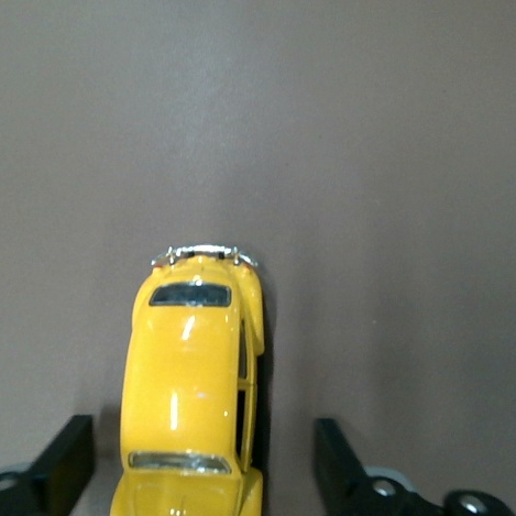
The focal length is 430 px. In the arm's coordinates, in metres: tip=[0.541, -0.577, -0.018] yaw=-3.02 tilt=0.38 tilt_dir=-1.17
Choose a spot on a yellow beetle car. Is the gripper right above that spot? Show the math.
Yellow beetle car: at (197, 341)
Spot straight below the gripper: (204, 430)
Offset right in the image ≈ 0.006 m
Offset up in the image ≈ 0.028 m
Image right, in the arm's axes = (cos(yaw), sin(yaw)) = (cos(-3.02), sin(-3.02)) = (-0.993, -0.121)
Image up, in the arm's axes = (-sin(yaw), cos(yaw)) = (0.121, -0.993)
Move = offset right * image right + offset up * image up = 0.006 * (-0.993, -0.121) + 0.028 * (0.121, -0.993) = (-0.003, -0.029) m
Target = tip + move = (0.541, -0.577) + (-0.003, -0.029) = (0.538, -0.606) m
Length of the move = sqrt((-0.003)^2 + (-0.029)^2) = 0.029 m
Lined up (within 0.02 m)? 0.029 >= 0.02, so no
